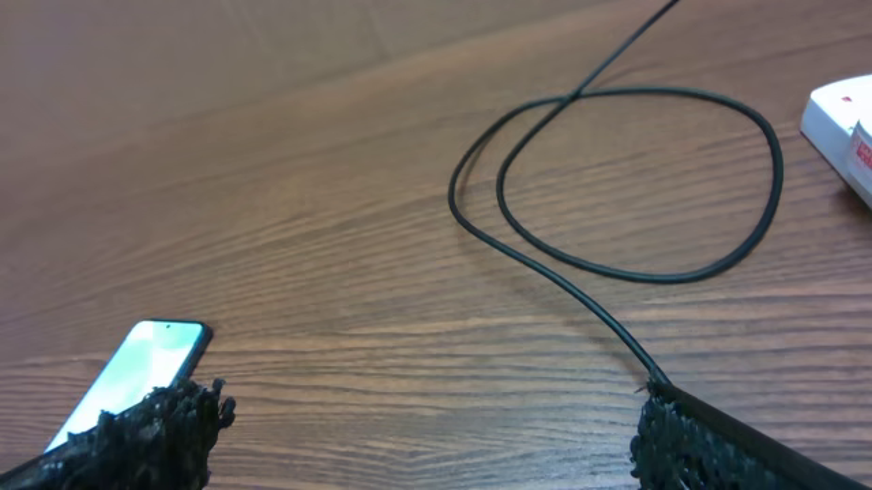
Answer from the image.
Prompt: How far do the arm's fingertips sit from the phone in millimetres?
Response: 285 millimetres

